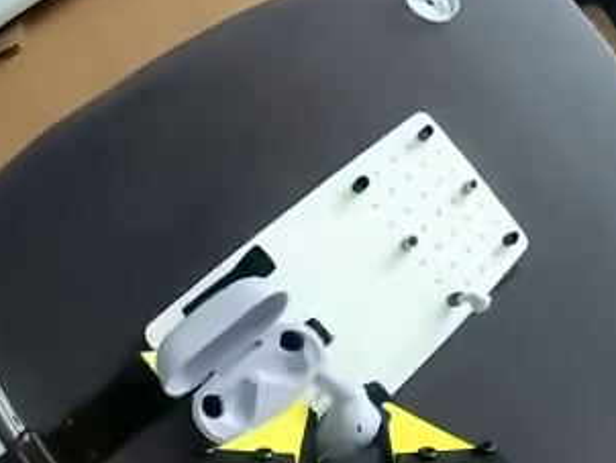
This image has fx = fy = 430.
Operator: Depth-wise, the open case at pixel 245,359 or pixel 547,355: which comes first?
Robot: The open case at pixel 245,359 is closest.
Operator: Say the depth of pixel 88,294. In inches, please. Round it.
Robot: It's about 11 inches away.
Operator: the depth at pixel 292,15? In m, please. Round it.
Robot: About 0.38 meters.
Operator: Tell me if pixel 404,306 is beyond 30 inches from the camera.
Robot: Nope
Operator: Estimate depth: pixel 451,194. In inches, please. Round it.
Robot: It's roughly 14 inches from the lens.
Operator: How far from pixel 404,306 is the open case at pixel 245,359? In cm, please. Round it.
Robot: 21 centimeters or so.
